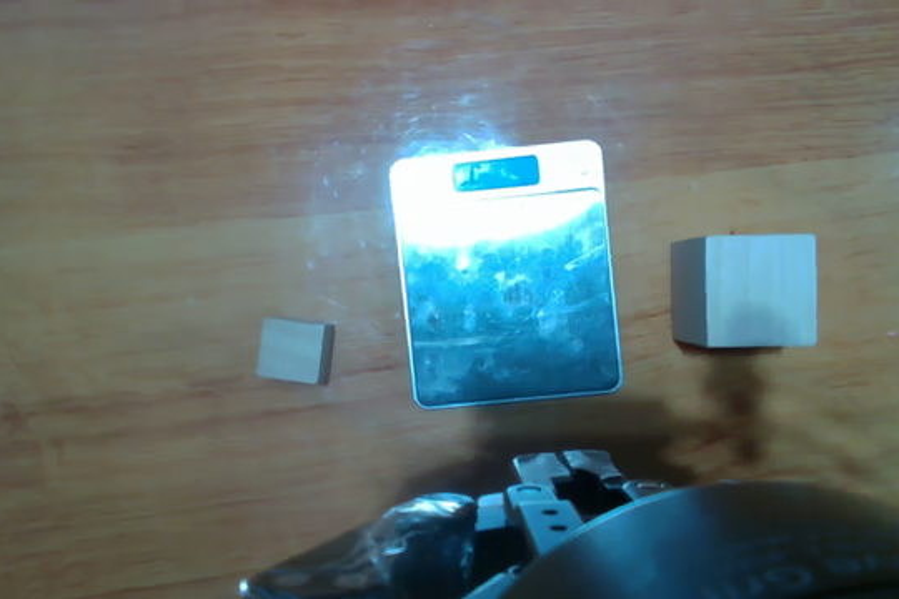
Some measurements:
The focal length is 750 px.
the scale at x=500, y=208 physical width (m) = 0.104
